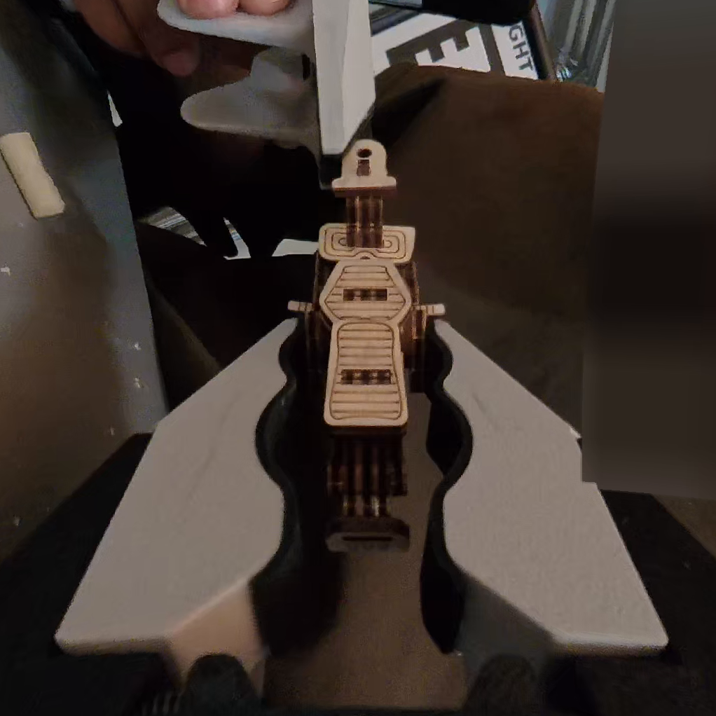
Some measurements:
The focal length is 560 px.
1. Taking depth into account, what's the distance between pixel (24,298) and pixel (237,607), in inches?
around 5.2 in
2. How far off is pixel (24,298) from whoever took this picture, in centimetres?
around 16.2 cm
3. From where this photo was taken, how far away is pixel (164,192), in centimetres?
around 37.8 cm
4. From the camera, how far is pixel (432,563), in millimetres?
around 74 mm
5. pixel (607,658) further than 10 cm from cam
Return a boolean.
false
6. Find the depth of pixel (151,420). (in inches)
around 8.6 in
